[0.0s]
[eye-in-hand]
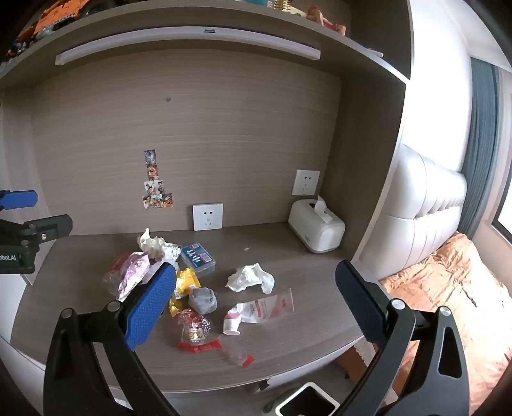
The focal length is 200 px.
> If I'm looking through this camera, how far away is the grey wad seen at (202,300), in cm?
32.5 cm
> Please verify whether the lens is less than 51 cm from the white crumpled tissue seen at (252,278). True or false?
true
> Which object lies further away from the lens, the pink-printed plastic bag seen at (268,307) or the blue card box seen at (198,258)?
the blue card box
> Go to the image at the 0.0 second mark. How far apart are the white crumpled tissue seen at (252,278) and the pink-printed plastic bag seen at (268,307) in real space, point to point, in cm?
7.4 cm
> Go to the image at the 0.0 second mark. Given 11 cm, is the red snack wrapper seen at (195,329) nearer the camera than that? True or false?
false
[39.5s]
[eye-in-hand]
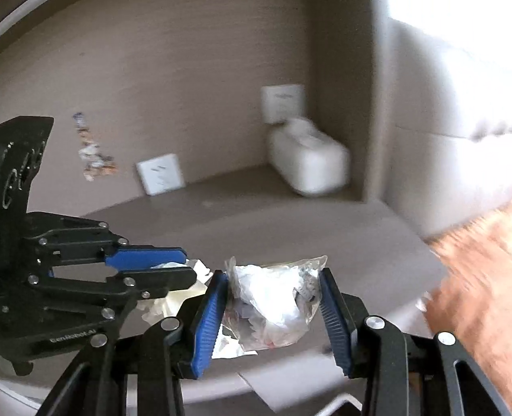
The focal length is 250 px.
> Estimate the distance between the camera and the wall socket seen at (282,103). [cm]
51.4 cm
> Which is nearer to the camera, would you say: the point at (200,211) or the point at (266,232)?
the point at (266,232)
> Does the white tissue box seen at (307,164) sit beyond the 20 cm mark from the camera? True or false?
true
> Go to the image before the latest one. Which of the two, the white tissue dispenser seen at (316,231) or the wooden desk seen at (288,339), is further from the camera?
the white tissue dispenser
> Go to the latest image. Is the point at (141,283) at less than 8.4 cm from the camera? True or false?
false
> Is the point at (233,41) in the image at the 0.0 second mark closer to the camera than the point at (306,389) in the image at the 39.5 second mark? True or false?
true
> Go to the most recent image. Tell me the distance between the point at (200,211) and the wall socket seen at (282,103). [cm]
29.1 cm
